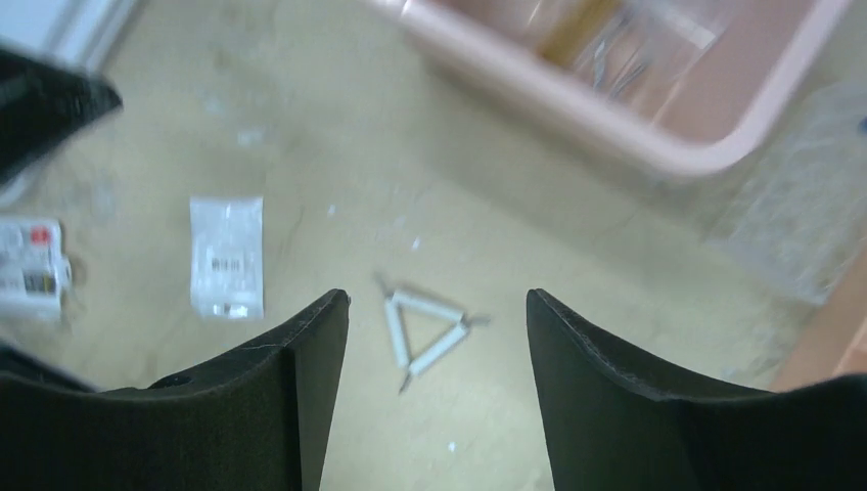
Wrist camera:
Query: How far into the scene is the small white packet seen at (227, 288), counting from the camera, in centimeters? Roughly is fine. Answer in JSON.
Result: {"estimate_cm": 36}
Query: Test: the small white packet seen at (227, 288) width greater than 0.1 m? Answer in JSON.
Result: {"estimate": false}
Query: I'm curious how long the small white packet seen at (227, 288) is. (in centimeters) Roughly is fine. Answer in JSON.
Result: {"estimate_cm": 10}
